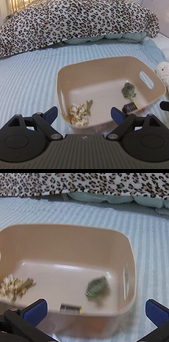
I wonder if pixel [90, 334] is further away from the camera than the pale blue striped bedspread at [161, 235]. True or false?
False
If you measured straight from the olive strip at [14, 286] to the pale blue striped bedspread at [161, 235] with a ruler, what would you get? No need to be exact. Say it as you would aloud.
Forty-nine centimetres
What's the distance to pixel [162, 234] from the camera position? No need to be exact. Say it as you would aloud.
Fifty centimetres
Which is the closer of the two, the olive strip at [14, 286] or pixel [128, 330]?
Pixel [128, 330]
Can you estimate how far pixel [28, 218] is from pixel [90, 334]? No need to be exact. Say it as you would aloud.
Forty-nine centimetres
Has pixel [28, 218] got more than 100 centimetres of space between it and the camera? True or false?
False
